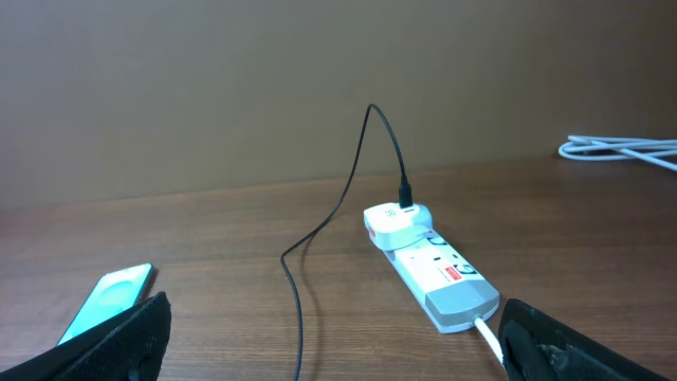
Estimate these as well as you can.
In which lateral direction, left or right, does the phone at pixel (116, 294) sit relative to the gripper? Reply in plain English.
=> With the gripper as reference, the phone at pixel (116, 294) sits to the left.
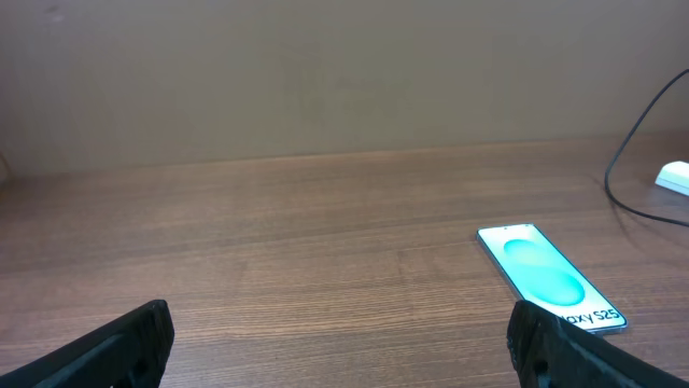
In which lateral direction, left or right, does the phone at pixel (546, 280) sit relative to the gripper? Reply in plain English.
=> With the gripper as reference, the phone at pixel (546, 280) sits to the right.
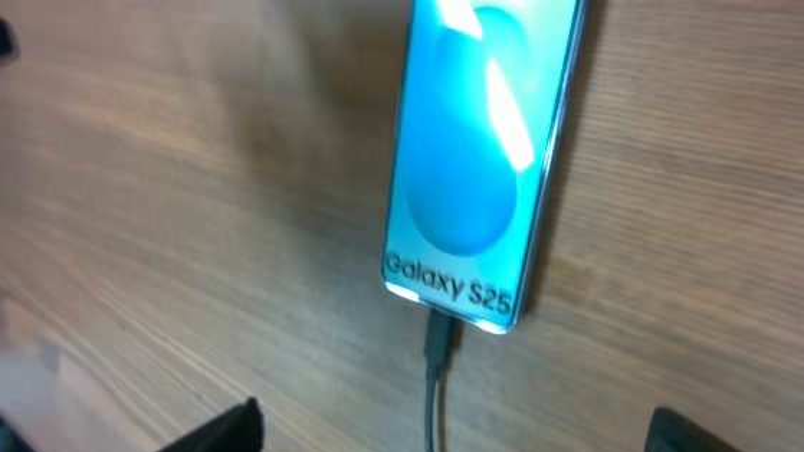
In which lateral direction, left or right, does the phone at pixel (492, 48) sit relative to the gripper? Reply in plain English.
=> With the gripper as reference, the phone at pixel (492, 48) sits to the right.
